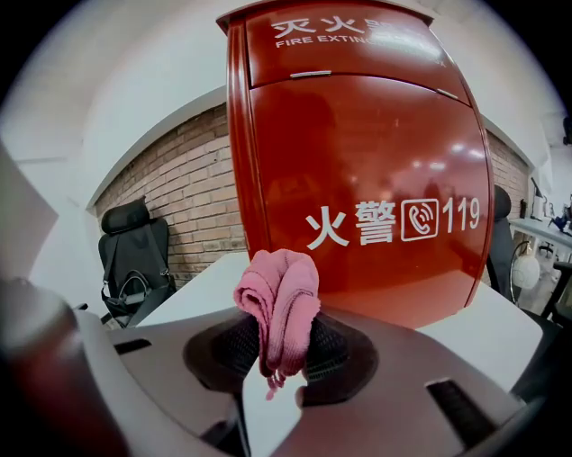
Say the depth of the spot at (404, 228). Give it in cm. 9.9
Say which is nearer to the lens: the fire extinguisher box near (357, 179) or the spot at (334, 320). spot at (334, 320)
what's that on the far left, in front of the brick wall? It's a black chair with a headrest.
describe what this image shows A gripper holds a bunched pink cloth in front of a red fire extinguisher box on a white surface, with a brick wall and black chairs behind.
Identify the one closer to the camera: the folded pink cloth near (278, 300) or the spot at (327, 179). folded pink cloth near (278, 300)
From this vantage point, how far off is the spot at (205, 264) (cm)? 65.9
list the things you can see A pink cloth, gripper fingers, a red fire extinguisher box, a white tabletop, black chairs and a brick wall.
